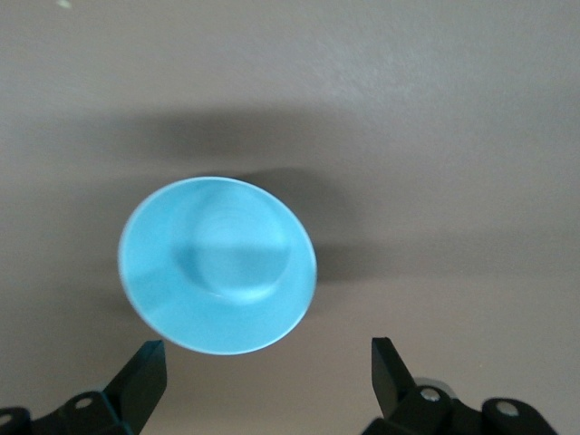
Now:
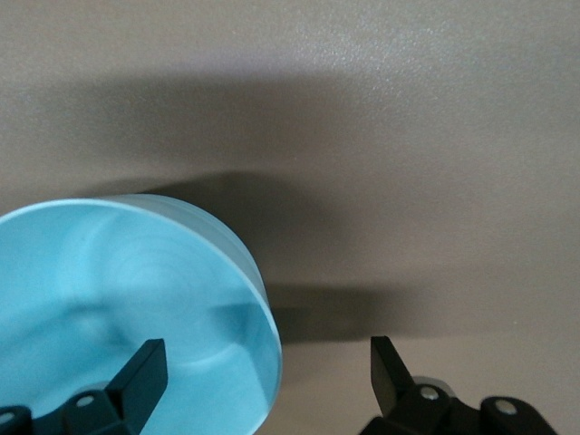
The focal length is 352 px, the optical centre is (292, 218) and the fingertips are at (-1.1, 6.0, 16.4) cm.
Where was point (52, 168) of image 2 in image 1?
[170, 163]
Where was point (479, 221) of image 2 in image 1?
[437, 203]
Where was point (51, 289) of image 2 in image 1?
[163, 241]
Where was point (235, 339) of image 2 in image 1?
[276, 281]
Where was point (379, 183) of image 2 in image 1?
[372, 176]
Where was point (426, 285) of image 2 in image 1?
[403, 244]
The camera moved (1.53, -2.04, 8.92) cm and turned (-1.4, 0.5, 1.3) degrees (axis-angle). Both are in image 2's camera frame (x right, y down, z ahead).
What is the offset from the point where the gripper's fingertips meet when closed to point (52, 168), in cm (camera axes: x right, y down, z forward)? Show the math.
Match in image 1: (170, 163)
Lens distortion: small
Corrected for the turn = (170, 163) rotated by (1.4, -0.5, -1.3) degrees = (165, 157)
Parallax in x = 165 - 52 = 113 px
Pixels from centre = 165 - 292 = -127 px
Depth = (focal length * move right - pixels from centre * move ahead) / parallax = (352 * 1.53 - (-127) * 8.92) / 113 = (538.56 - (-1132.84)) / 113 = 1671.4 / 113 = 14.8 cm
Right of the camera = (x - centre x) * depth / focal length = (52 - 292) * 14.8 / 352 = -10.1 cm
Down from the camera = (y - centre y) * depth / focal length = (168 - 218) * 14.8 / 352 = -2.1 cm
Offset = (right, down, depth) - fingertips = (-10.1, -2.1, 14.8) - (-1.1, 6.0, 16.4) = (-9.0, -8.1, -1.6) cm
Is that point where the fingertips would close? no
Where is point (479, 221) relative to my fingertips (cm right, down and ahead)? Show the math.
Match in image 1: (437, 203)
Lens distortion: small
Corrected for the turn = (437, 203) rotated by (1.4, -0.5, -1.3) degrees = (433, 191)
Parallax in x = 433 - 479 = -46 px
Pixels from centre = 433 - 292 = 141 px
Depth = (focal length * move right - pixels from centre * move ahead) / parallax = (352 * 1.53 - 141 * 8.92) / (-46) = (538.56 - 1257.72) / (-46) = -719.16 / (-46) = 15.6 cm
Right of the camera = (x - centre x) * depth / focal length = (479 - 292) * 15.6 / 352 = 8.3 cm
Down from the camera = (y - centre y) * depth / focal length = (221 - 218) * 15.6 / 352 = 0.1 cm
Offset = (right, down, depth) - fingertips = (8.3, 0.1, 15.6) - (-1.1, 6.0, 16.4) = (9.4, -5.9, -0.8) cm
Is that point where the fingertips would close? no
